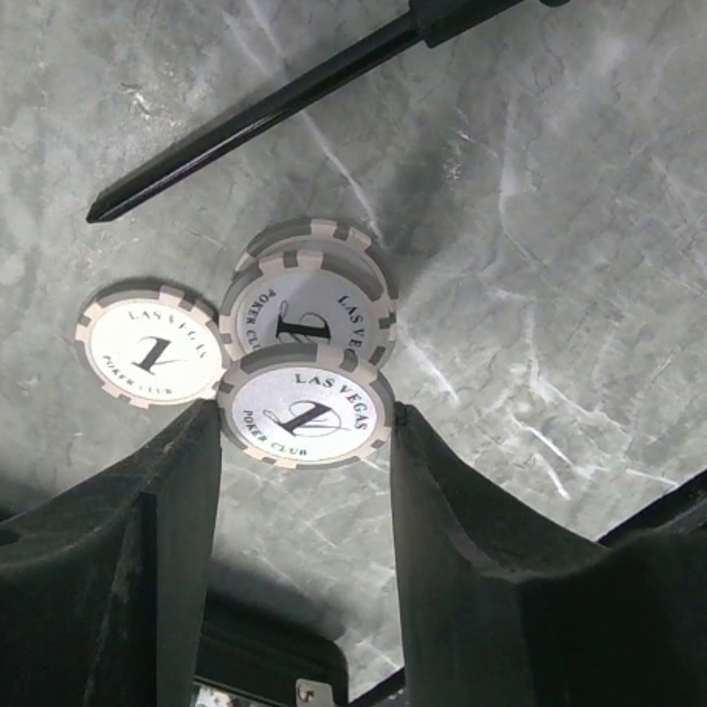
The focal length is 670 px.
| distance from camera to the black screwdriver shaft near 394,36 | 11.8 cm. |
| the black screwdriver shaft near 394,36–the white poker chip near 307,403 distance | 7.1 cm. |
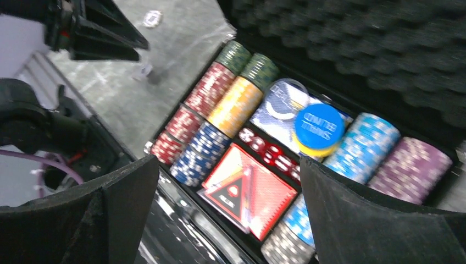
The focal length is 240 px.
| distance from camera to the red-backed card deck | 26.1 cm. |
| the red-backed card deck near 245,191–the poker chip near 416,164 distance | 16.1 cm. |
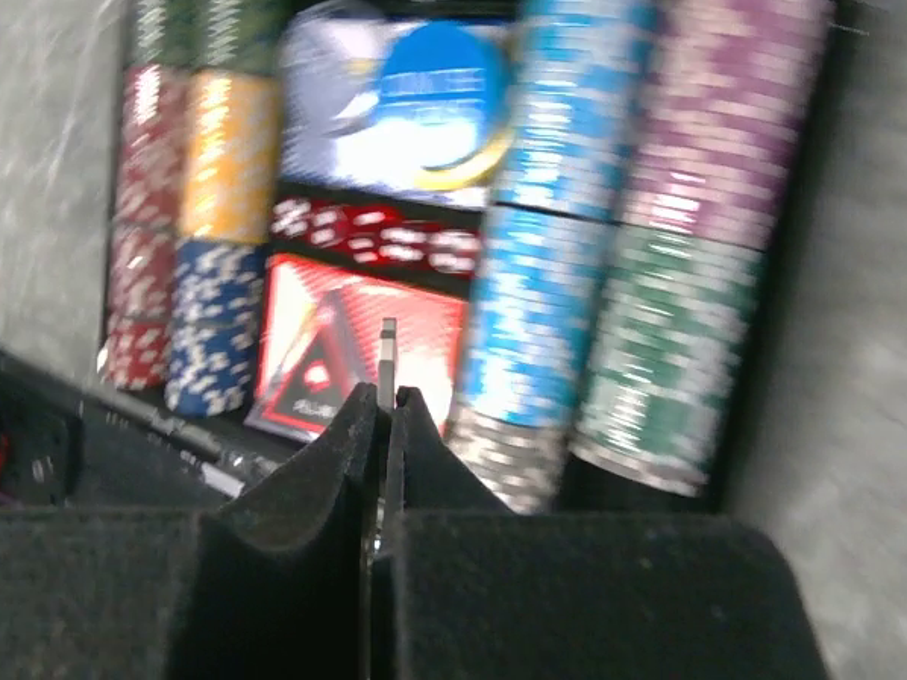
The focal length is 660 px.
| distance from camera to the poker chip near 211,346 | 28.3 cm. |
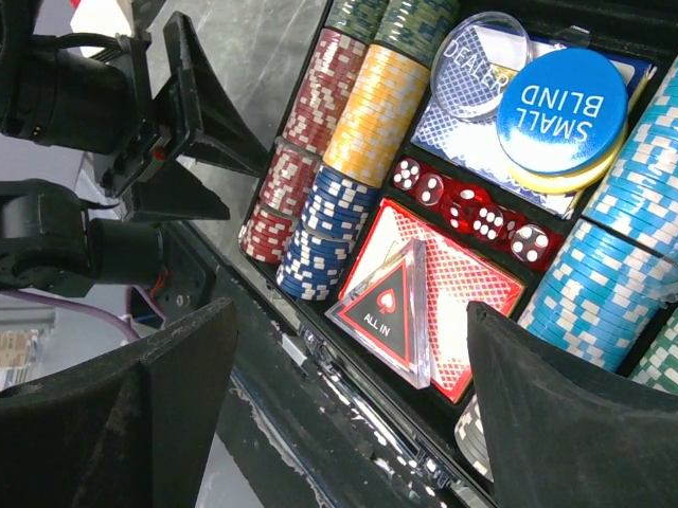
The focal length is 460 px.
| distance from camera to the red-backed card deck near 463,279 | 21.6 cm. |
